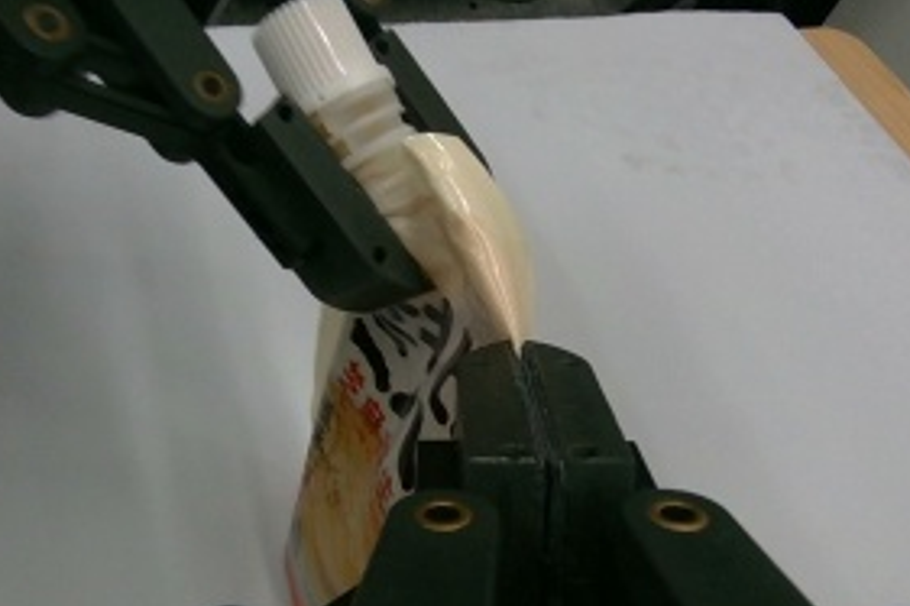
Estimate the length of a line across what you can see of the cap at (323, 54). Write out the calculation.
Actual span ≈ 1.6 cm
Opposite edges: (275, 86), (357, 33)
Apparent span = sqrt((357 - 275)^2 + (86 - 33)^2) = 98 px
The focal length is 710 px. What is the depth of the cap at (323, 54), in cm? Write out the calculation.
Depth = focal length * actual span / apparent span = 710 * 1.6 / 98 = 11.6 cm
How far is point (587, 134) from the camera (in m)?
0.366
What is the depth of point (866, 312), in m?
0.333
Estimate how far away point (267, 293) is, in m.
0.277
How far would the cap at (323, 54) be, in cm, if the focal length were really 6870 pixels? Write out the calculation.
Depth = focal length * actual span / apparent span = 6870 * 1.6 / 98 = 112.2 cm
